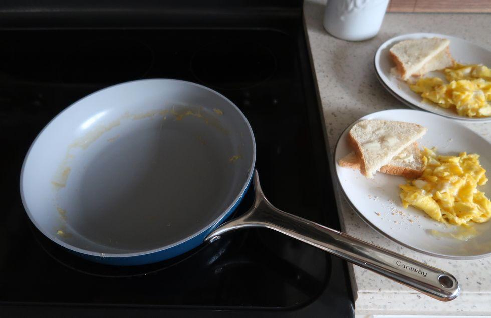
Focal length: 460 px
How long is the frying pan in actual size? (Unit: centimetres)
49.1
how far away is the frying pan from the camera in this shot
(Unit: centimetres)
52.0
